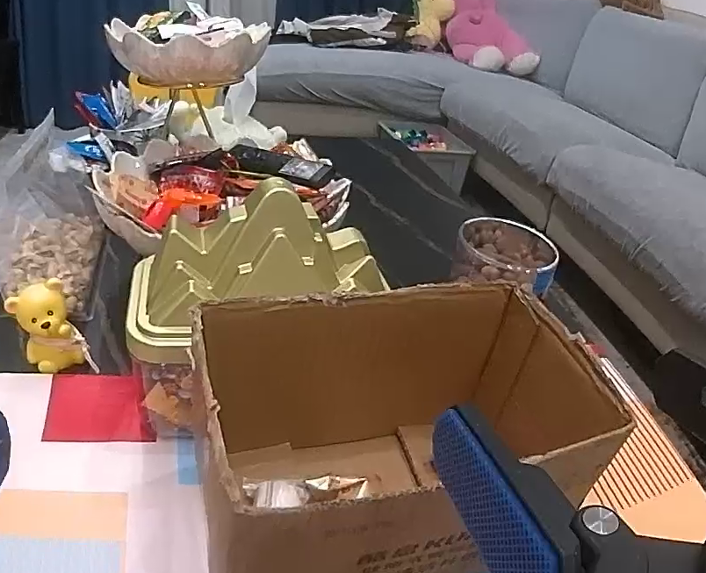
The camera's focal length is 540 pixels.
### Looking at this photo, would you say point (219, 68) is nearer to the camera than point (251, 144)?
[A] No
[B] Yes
B

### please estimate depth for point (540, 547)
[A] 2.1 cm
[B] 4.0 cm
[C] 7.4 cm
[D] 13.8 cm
C

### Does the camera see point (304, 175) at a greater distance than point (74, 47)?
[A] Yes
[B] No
B

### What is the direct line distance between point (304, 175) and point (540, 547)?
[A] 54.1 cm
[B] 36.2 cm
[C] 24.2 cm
A

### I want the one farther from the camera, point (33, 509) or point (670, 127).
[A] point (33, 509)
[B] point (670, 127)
B

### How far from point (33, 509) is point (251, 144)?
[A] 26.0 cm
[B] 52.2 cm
B

